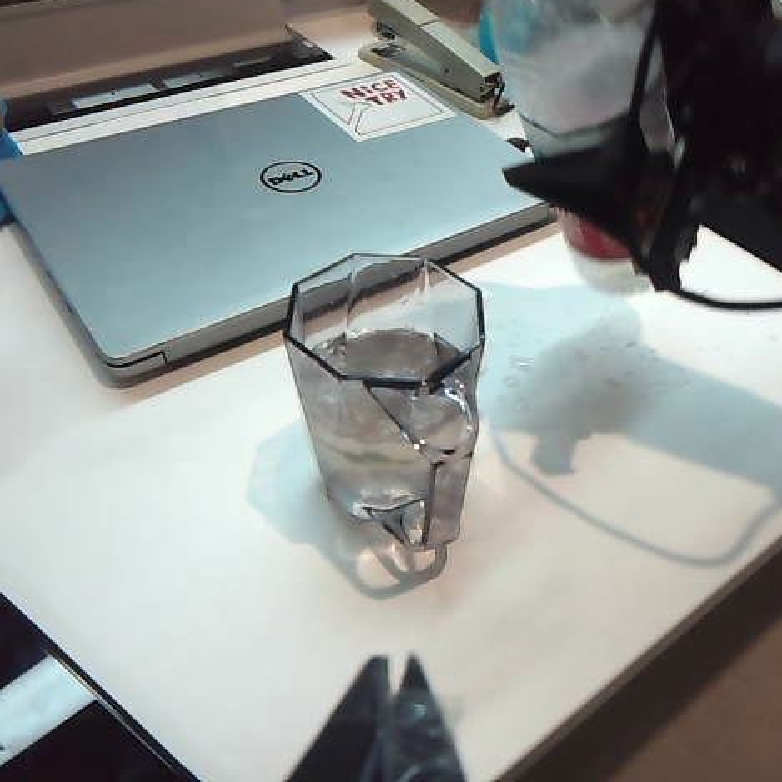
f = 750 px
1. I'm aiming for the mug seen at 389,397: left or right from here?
left
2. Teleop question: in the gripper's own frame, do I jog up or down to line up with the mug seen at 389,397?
down
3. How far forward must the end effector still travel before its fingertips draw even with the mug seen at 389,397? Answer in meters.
0.168
